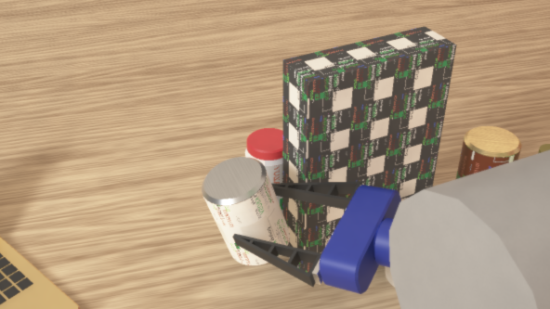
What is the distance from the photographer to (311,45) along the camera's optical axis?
1392mm

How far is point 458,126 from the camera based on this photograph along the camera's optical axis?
1.12 meters

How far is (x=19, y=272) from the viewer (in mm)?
814

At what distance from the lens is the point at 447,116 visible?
114.5 centimetres

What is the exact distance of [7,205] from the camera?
0.95m

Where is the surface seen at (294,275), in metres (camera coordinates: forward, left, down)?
(0.643, -0.020, 0.121)

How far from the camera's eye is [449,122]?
1.13 metres

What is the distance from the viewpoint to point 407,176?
81.2 centimetres

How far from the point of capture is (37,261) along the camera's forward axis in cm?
85.0

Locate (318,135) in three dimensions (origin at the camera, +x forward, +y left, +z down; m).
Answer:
(0.709, -0.047, -0.020)

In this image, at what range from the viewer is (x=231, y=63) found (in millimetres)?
1326
